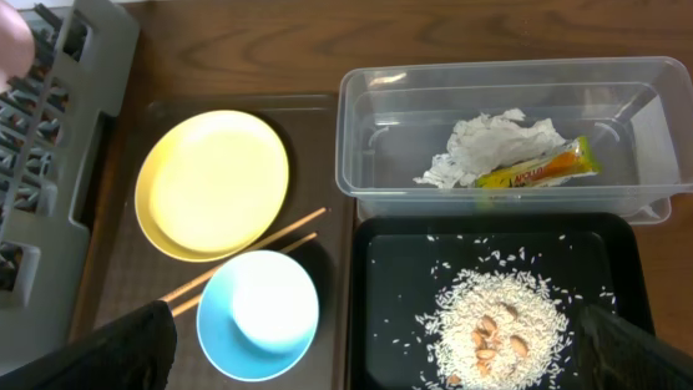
After going 0.5 m forward, am I still short of the wooden chopstick at pixel x=318, y=212? Return a boolean.
=> False
Camera distance of the round yellow plate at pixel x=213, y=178 (m)? Leave out the unit.
=> 0.488
How far in front of the tool tip does the black tray at pixel x=590, y=261 sit along the approach axis, ignoring sideways offset (m)? Leave out the unit.
=> 0.272
Left of the end effector or right of it, where's the round yellow plate?
=> left
Left/right offset of the black tray at pixel x=590, y=261 with respect to the end effector (m)? Leave out the unit. Use signs: + is right.
=> +0.223
